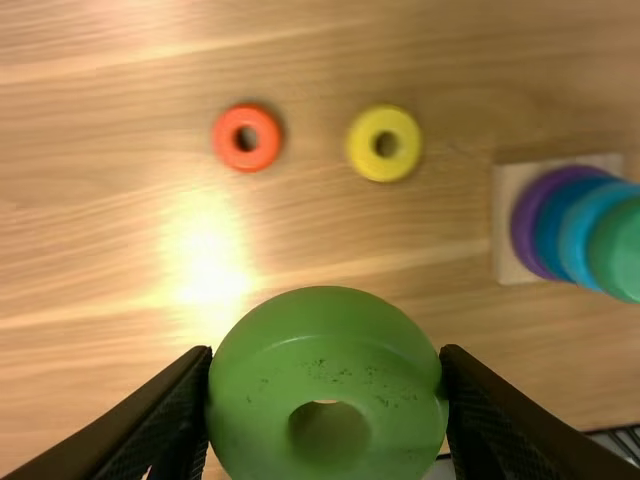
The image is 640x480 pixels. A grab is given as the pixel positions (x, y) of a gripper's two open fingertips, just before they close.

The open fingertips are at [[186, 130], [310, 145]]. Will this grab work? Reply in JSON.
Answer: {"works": true}

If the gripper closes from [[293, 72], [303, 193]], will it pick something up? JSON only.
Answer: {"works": false, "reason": "misses"}

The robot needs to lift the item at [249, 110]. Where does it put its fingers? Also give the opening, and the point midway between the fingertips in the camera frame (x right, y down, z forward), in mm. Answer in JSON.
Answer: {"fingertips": [[243, 90], [254, 188]], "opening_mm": 62, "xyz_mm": [-48, -64, 257]}

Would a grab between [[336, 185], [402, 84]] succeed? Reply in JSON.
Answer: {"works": true}

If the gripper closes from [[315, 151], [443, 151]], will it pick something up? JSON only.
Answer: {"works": true}

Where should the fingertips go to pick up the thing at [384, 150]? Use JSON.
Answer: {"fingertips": [[373, 195], [387, 90]]}

